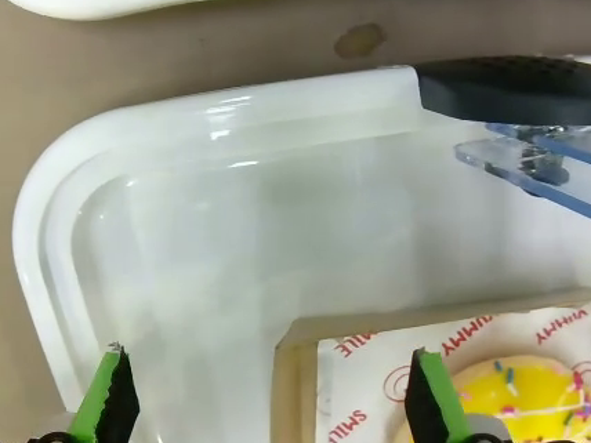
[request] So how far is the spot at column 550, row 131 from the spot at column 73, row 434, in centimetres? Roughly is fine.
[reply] approx. 13cm
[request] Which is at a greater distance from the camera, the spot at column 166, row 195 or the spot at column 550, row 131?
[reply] the spot at column 166, row 195
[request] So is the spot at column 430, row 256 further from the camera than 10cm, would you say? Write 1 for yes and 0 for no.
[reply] 1
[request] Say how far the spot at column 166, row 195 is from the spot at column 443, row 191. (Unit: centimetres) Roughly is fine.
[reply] approx. 9cm
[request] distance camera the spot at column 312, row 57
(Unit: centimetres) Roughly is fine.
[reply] approx. 15cm
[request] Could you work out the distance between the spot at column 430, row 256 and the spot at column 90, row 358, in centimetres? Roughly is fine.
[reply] approx. 12cm
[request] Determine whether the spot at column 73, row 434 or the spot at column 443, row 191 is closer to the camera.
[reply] the spot at column 73, row 434
